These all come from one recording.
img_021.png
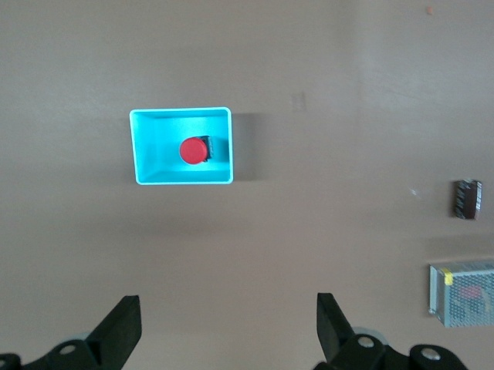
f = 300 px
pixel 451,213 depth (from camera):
50 cm.
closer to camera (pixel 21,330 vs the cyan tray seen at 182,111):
The cyan tray seen at 182,111.
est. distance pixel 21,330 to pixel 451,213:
83 cm.
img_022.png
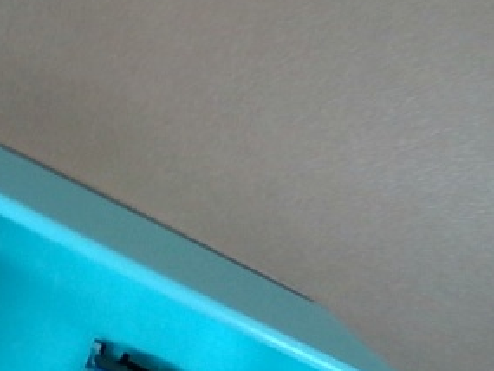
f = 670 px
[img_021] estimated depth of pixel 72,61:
48 cm.
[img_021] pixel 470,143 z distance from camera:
47 cm.
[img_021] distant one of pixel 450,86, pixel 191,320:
Pixel 191,320.
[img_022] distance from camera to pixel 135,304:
19 cm.
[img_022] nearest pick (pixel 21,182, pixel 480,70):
Pixel 21,182.
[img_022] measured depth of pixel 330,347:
15 cm.
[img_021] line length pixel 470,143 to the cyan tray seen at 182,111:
45 cm.
